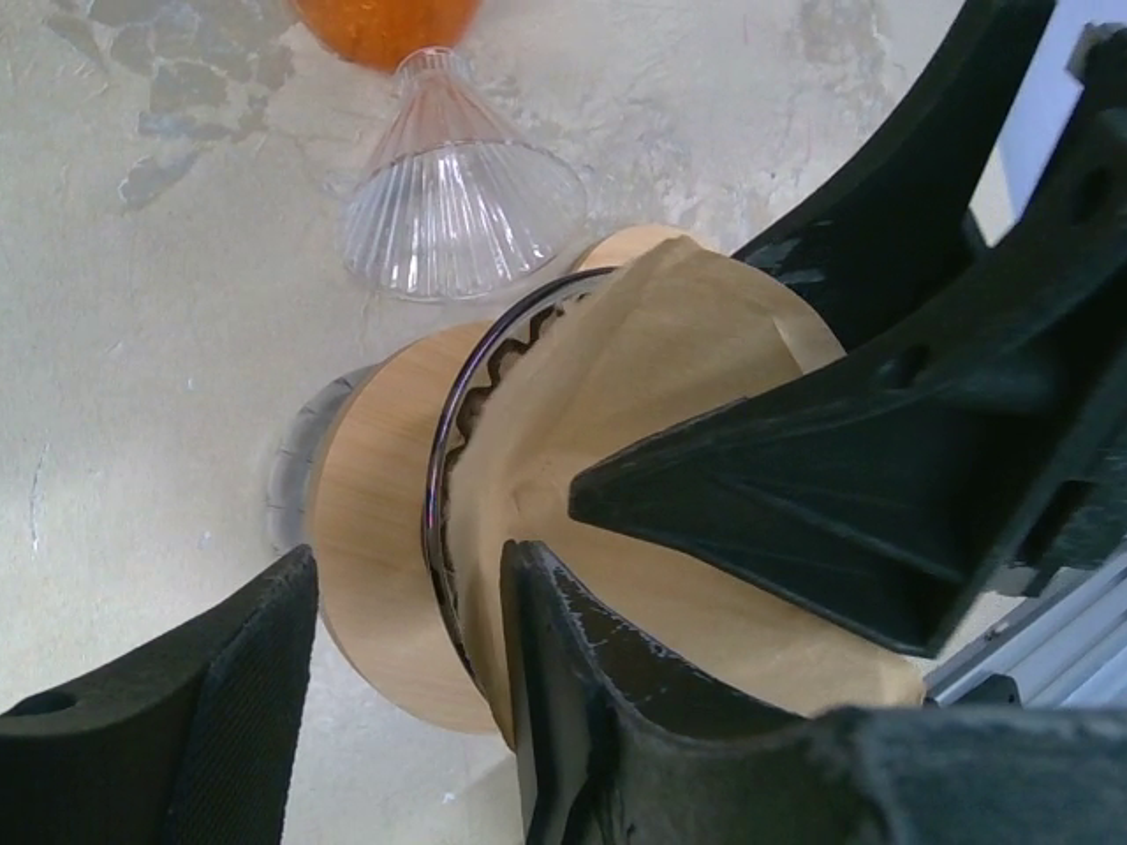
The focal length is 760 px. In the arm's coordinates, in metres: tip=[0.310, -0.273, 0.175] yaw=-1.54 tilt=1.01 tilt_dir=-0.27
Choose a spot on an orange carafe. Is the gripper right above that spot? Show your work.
Orange carafe: pixel (381, 44)
Going straight down, the gripper lands at: (338, 540)
Offset right in the picture ≈ 0.038 m
Offset up in the picture ≈ 0.195 m
Picture right, in the arm's axes = (cos(yaw), sin(yaw)) = (cos(-1.54), sin(-1.54)) = (0.031, -1.000)
Picture up, in the arm's axes = (-sin(yaw), cos(yaw)) = (1.000, 0.031)
Move = offset right × picture right + offset up × picture up = 0.038 × (0.031, -1.000) + 0.195 × (1.000, 0.031) = (0.196, -0.032) m
New position = tip + move = (0.310, -0.273) + (0.196, -0.032) = (0.506, -0.305) m
Distance to move = √(0.196² + (-0.032)²) = 0.199 m
Lined up (within 0.02 m)? 0.199 ≥ 0.02, so no
